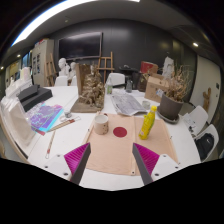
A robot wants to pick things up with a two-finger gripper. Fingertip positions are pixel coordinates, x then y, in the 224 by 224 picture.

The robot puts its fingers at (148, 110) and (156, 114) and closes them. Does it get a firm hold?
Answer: Yes

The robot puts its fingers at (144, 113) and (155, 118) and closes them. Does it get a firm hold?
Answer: No

